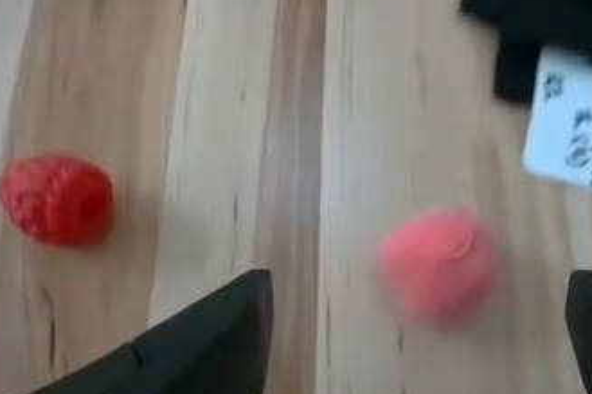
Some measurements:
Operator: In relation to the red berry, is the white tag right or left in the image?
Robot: right
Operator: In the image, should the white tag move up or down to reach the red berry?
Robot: down
